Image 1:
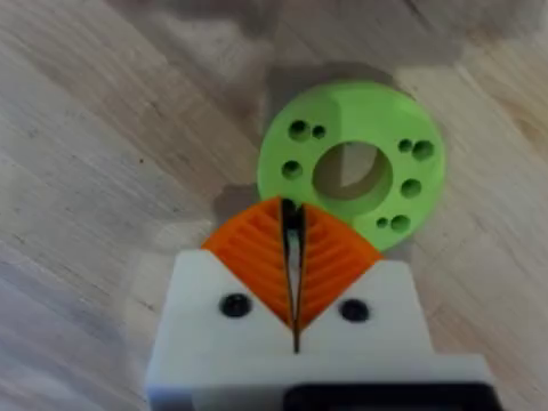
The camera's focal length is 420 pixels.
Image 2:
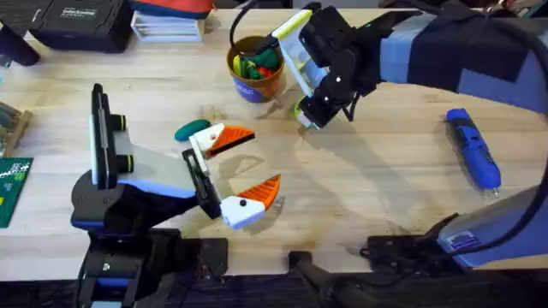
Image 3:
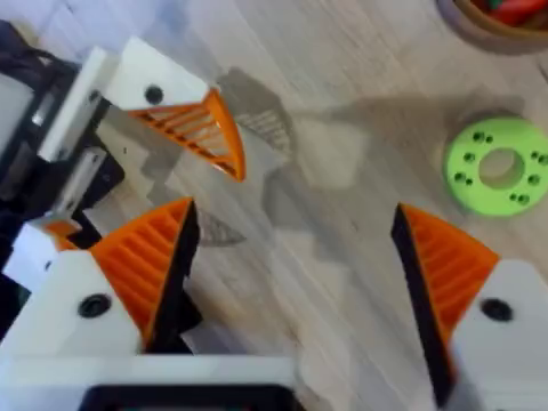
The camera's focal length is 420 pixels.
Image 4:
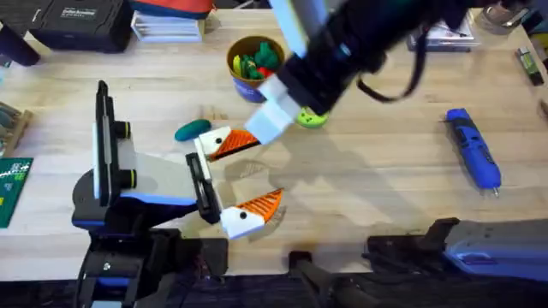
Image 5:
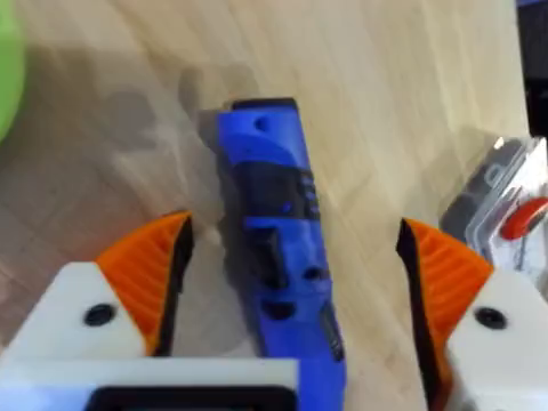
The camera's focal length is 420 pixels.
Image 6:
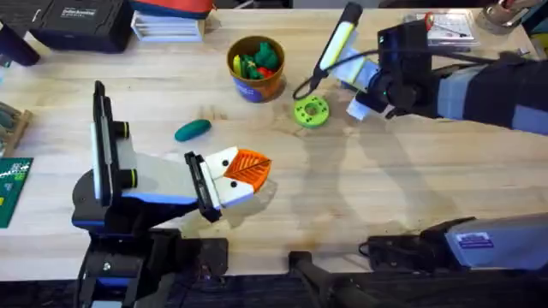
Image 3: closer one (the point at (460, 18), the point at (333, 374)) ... the point at (460, 18)
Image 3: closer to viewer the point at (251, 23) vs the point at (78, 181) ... the point at (78, 181)
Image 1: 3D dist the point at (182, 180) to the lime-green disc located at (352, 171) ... 3.4 inches
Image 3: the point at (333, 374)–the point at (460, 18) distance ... 14.5 inches
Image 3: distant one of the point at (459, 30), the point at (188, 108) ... the point at (459, 30)
